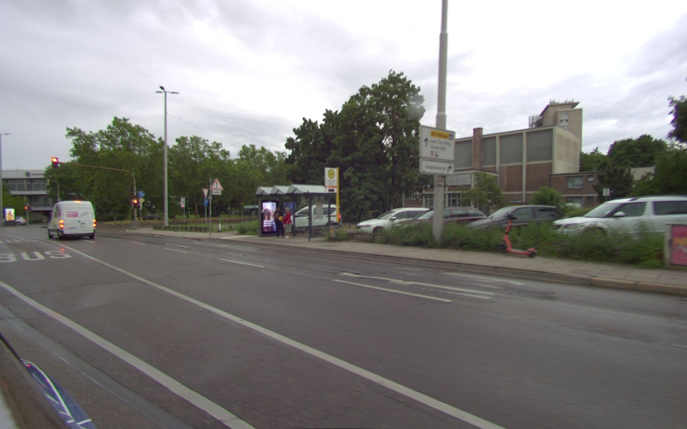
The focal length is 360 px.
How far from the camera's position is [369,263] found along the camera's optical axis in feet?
37.3

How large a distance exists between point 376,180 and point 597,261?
34966 mm

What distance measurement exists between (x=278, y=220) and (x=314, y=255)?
610 centimetres

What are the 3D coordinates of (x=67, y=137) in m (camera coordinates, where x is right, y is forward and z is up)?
(-37.30, 49.11, 10.20)

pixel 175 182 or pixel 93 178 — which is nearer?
pixel 93 178

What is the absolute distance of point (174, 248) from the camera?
724 inches

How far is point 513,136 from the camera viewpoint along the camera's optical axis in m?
69.0

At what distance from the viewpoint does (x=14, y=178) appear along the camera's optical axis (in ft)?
257

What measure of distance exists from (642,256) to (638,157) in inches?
2996

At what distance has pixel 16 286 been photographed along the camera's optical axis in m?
8.19

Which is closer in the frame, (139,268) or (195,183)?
(139,268)

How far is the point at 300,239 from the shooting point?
19617 mm

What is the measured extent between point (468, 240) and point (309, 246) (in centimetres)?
656

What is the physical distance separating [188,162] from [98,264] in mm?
56324

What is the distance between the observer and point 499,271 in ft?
28.8

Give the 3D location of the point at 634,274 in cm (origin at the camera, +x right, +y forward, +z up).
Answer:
(640, 772, -127)

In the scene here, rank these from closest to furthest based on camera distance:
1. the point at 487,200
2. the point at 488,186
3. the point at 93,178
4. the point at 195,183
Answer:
the point at 487,200
the point at 488,186
the point at 93,178
the point at 195,183

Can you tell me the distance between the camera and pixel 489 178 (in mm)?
37045

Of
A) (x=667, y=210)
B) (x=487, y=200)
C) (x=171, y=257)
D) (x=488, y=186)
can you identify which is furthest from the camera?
(x=488, y=186)

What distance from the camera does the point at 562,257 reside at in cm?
999

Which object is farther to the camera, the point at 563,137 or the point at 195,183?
the point at 563,137

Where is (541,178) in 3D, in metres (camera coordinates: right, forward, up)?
(37.43, 65.60, 6.26)

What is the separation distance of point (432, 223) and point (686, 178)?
67.0 ft
